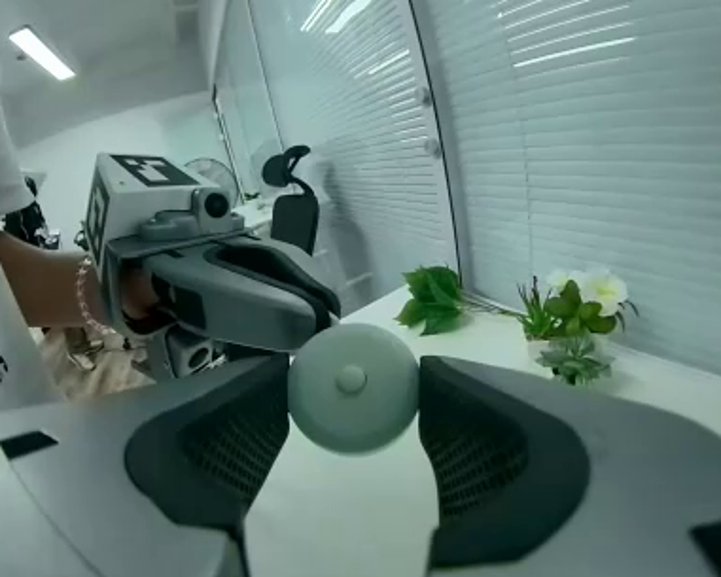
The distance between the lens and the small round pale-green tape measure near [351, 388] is 10.6 cm.
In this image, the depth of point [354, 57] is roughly 63.1 cm.
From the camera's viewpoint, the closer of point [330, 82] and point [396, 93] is point [396, 93].
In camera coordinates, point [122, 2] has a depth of 161.6 cm.
